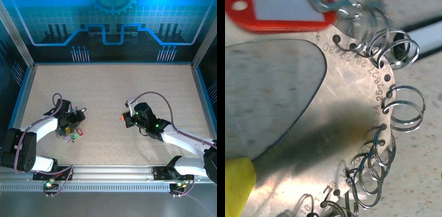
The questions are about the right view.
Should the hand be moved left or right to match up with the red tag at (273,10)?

Should be left.

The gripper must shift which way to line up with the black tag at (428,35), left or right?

Confirmed: right.

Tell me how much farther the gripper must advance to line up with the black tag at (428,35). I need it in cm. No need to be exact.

Around 6 cm to go.

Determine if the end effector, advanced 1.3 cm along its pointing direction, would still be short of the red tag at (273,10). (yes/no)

Yes

